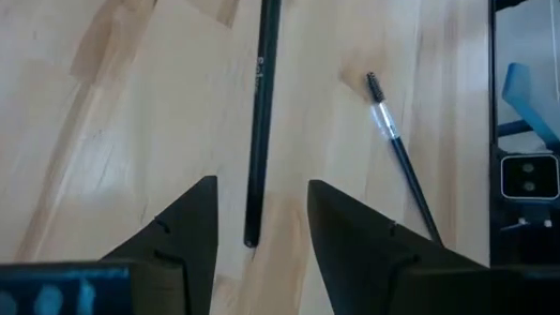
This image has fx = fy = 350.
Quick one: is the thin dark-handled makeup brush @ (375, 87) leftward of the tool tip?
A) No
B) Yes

A

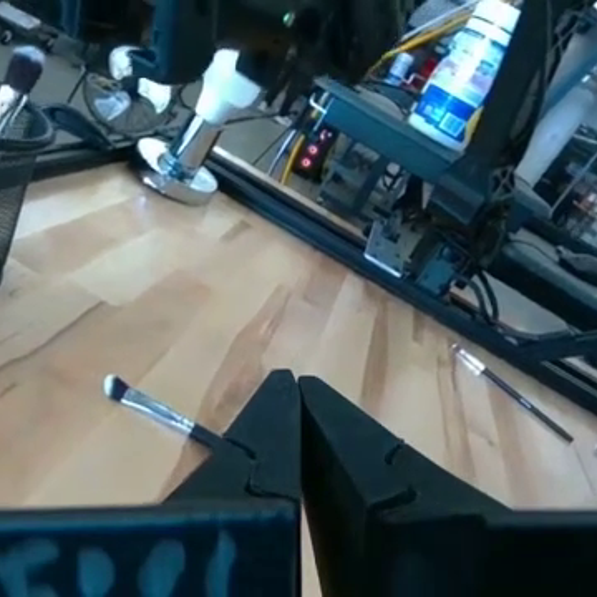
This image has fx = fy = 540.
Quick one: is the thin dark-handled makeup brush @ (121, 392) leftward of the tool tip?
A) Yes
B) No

A

